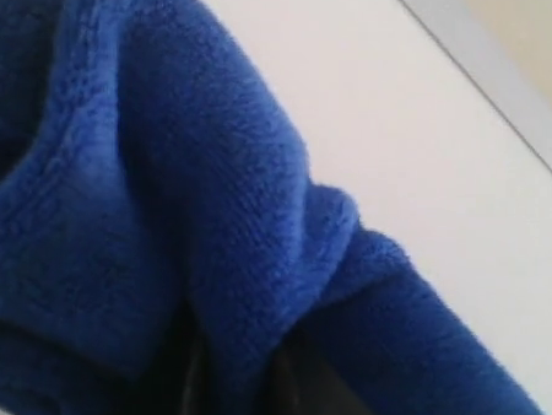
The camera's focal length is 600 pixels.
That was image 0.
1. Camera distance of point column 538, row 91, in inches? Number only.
7.6
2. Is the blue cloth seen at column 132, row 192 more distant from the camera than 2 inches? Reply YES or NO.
YES
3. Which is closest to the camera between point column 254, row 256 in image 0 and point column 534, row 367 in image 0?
point column 254, row 256 in image 0
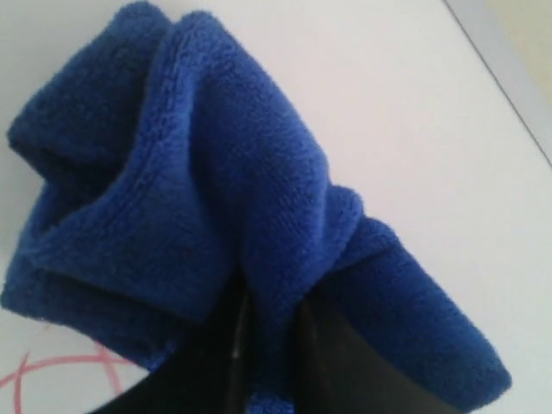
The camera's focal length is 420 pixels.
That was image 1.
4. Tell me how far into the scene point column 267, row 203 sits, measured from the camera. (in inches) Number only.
3.6
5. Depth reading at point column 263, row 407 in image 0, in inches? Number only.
3.6
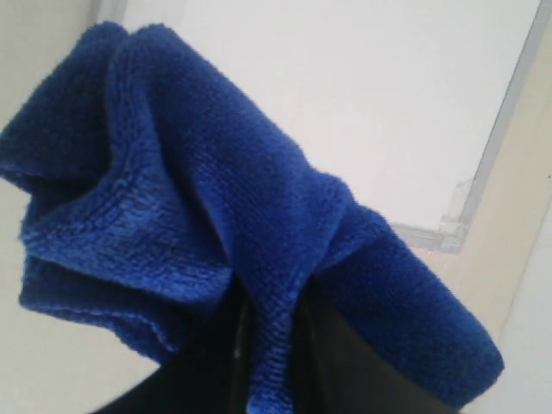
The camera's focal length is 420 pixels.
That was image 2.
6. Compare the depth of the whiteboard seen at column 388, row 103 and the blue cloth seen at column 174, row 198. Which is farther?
whiteboard
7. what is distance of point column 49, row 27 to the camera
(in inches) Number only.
7.8
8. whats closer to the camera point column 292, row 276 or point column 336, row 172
point column 292, row 276
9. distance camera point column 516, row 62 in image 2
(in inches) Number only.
13.0
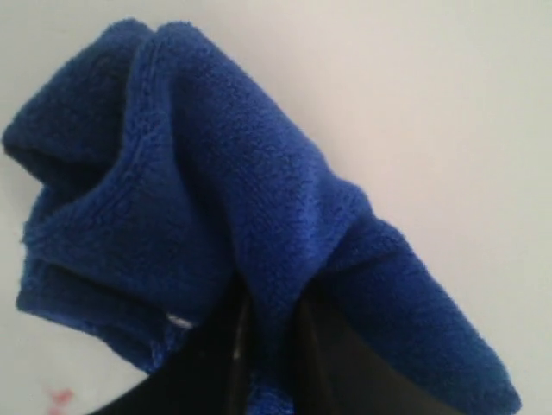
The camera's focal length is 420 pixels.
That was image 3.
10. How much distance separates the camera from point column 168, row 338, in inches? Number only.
4.0
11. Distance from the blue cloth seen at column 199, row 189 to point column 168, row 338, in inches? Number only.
1.5
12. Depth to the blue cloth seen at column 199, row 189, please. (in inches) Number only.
3.8
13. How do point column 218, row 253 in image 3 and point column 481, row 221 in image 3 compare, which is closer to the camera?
point column 218, row 253 in image 3
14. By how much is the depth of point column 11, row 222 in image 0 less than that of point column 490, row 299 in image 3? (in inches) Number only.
2.1
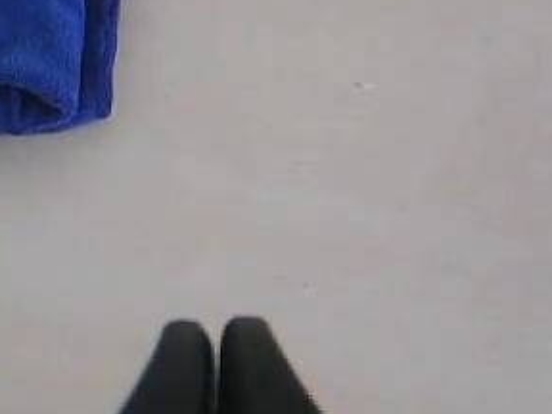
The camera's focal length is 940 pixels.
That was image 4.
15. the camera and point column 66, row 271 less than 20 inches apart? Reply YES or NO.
YES
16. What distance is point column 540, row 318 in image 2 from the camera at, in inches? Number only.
15.0
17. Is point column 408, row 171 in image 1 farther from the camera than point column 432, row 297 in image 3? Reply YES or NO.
YES
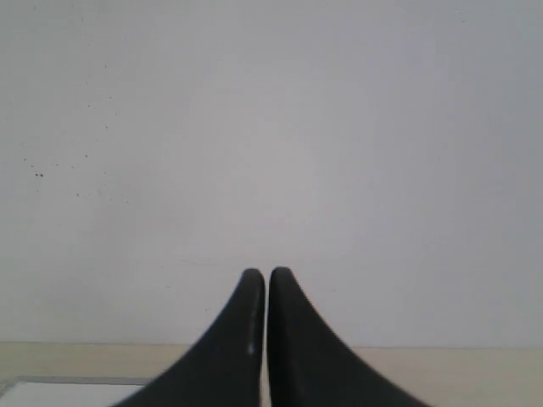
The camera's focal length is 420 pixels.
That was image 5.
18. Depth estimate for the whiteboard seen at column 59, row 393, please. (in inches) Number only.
25.4
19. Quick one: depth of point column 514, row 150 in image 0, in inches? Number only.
7.4
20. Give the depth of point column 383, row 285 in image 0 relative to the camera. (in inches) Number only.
4.1
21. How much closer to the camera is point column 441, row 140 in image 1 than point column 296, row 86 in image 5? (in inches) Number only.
17.8
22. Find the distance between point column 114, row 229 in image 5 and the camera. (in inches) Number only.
28.2
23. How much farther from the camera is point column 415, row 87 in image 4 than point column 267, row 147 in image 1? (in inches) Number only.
13.4
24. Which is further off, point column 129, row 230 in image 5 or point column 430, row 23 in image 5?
point column 129, row 230 in image 5
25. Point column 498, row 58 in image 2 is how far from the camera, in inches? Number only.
12.6
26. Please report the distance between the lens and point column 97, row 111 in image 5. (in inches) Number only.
26.4
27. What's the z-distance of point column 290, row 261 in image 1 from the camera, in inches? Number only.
3.5
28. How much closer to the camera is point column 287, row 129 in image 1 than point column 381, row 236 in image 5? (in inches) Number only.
22.0
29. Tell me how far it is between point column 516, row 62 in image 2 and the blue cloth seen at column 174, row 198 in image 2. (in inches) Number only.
13.1
